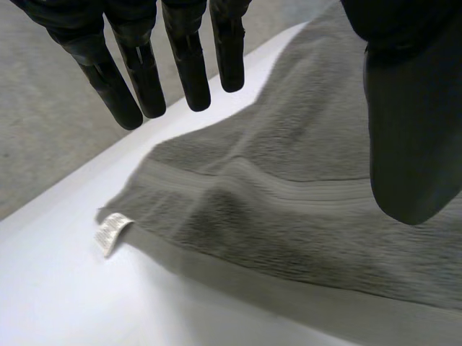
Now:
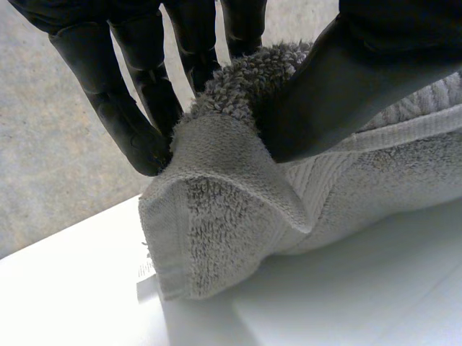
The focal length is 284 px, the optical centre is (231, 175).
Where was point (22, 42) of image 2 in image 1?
out of view
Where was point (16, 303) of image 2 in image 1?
out of view
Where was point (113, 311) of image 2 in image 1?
out of view
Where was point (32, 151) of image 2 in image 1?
out of view
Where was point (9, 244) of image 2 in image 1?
out of view
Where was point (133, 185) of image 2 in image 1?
[19, 194]
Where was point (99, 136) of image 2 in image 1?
out of view
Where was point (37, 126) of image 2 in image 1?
out of view
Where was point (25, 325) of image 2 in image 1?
out of view
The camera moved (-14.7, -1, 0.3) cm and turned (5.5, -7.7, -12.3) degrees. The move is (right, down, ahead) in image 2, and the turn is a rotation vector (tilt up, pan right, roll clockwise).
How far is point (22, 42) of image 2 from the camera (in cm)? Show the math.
In image 1: out of view, so can't triangulate
Depth ≈ 49.8 cm
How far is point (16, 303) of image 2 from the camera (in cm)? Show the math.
In image 1: out of view, so can't triangulate
Depth ≈ 39.0 cm
